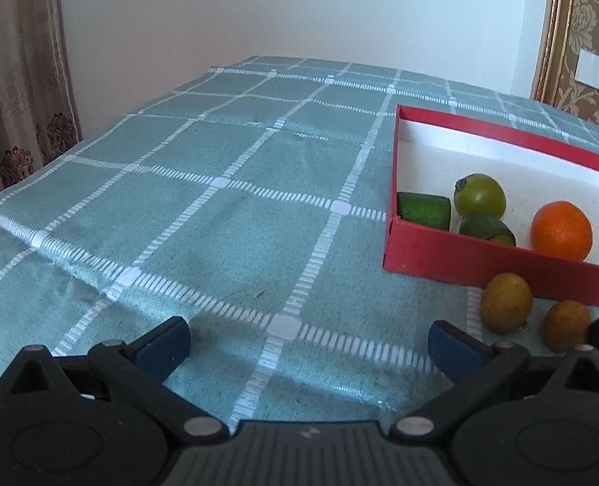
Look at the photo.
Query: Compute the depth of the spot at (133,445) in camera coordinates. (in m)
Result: 0.052 metres
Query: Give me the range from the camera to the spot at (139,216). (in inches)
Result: 8.9 inches
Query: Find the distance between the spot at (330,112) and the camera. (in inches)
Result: 15.2 inches
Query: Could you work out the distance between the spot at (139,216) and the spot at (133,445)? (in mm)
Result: 198 millimetres
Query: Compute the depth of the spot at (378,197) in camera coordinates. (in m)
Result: 0.252 metres
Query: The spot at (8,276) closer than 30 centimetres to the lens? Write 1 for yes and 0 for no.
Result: 1
